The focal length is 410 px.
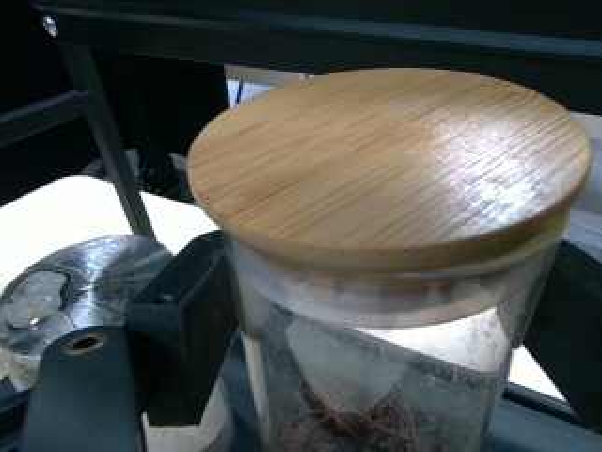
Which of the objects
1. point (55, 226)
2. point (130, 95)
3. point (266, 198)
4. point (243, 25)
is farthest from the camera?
point (130, 95)

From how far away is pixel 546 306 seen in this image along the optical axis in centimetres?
8.0

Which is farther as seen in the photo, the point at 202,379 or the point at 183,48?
the point at 183,48

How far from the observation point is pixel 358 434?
6.3cm

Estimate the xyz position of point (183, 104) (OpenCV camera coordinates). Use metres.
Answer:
(-0.334, -0.348, 1.204)

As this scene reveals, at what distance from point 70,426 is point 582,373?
0.264 ft

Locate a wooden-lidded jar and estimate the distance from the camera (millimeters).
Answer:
[388, 189], 49 millimeters

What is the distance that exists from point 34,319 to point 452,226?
129mm

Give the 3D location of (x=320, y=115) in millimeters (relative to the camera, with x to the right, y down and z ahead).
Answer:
(3, -18, 66)

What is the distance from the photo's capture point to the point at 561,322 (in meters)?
0.076

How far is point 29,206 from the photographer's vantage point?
0.399m

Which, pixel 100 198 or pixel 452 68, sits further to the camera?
pixel 100 198

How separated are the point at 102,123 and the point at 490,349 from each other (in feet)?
0.795

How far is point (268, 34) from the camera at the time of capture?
0.157 meters

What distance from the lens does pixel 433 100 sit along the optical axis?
6.6 cm

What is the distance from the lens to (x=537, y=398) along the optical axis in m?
0.199

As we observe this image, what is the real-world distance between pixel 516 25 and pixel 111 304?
0.150 m

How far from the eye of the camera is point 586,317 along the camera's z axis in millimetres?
69
